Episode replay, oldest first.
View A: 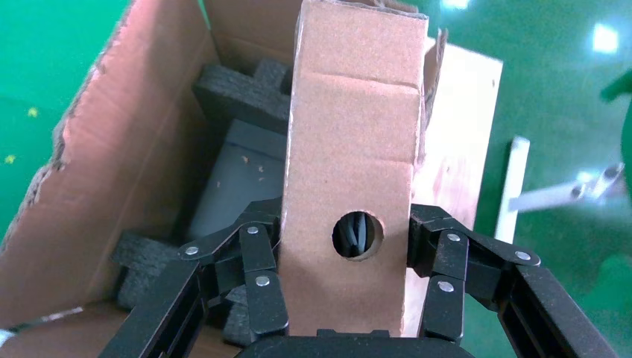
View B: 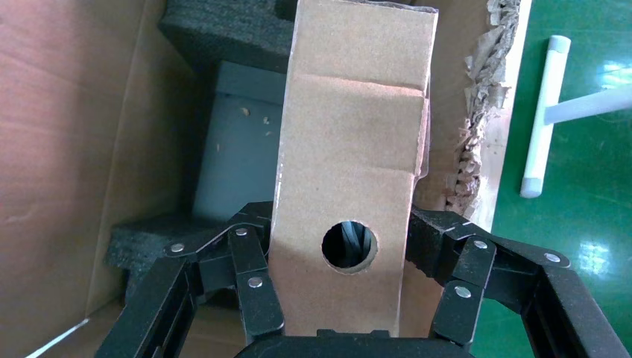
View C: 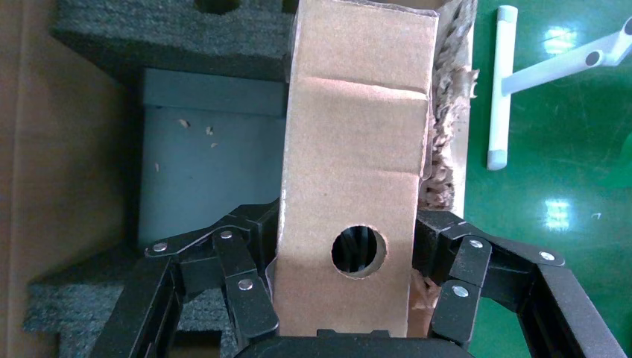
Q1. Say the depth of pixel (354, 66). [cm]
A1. 11.7

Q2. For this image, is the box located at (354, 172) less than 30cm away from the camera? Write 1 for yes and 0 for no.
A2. 1

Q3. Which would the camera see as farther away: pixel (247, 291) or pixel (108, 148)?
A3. pixel (108, 148)

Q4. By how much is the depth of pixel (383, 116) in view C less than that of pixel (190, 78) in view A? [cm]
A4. 33.1

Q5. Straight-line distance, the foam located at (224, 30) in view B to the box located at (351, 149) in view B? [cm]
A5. 29.3

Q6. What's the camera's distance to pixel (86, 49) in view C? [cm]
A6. 30.8

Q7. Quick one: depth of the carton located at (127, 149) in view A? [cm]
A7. 36.6

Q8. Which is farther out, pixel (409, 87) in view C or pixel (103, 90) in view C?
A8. pixel (103, 90) in view C

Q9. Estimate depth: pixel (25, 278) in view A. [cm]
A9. 28.8

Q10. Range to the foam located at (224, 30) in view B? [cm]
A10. 34.4

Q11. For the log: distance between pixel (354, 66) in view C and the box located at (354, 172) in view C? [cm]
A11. 3.8

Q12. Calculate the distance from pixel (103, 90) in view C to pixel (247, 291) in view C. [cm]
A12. 37.9

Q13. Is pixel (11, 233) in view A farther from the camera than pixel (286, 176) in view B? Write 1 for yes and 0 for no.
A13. 1

